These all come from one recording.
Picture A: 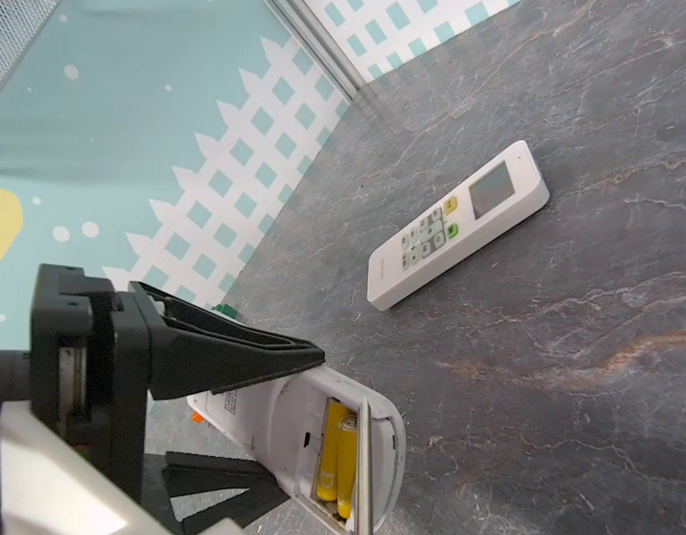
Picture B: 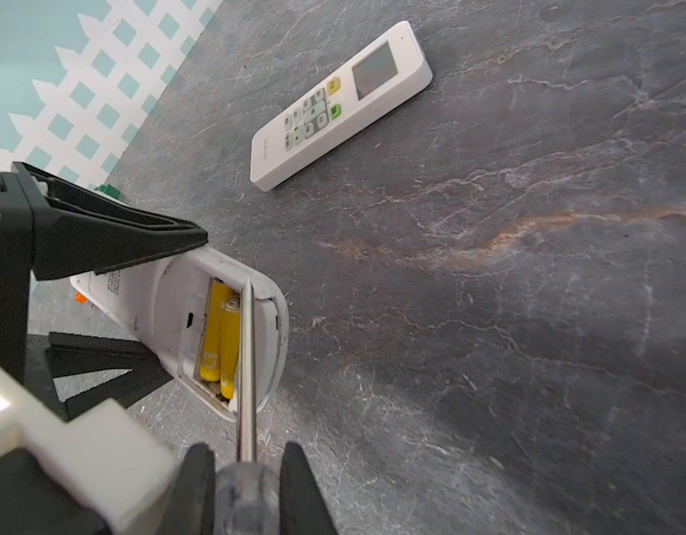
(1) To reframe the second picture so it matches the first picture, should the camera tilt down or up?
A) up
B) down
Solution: A
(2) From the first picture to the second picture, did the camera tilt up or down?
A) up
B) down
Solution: B
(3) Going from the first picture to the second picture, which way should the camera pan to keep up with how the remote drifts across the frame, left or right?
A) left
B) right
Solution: A
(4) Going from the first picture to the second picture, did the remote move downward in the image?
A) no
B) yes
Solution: A
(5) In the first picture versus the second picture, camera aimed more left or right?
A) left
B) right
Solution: A
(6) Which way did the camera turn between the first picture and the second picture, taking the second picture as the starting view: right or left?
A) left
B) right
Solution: A
